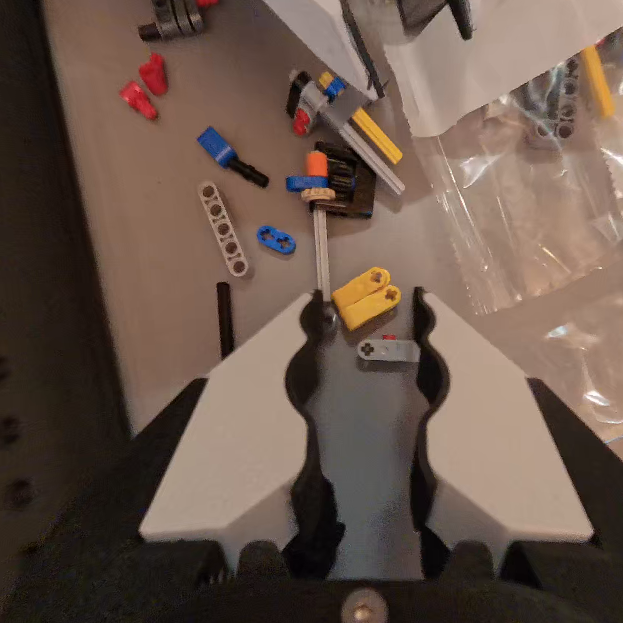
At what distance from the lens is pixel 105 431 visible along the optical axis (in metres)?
0.16

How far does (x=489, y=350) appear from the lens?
0.10m

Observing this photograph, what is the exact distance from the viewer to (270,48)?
0.581ft

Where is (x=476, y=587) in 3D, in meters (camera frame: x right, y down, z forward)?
(0.022, 0.035, 0.047)

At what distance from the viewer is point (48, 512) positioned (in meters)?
0.15

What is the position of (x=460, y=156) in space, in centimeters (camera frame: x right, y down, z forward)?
(6.1, -6.1, 15.6)

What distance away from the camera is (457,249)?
15.3cm

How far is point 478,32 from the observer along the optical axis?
5.51 inches

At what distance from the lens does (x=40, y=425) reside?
0.15 metres

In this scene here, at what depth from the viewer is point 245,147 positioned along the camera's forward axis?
0.573 ft

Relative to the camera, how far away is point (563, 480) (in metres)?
0.06
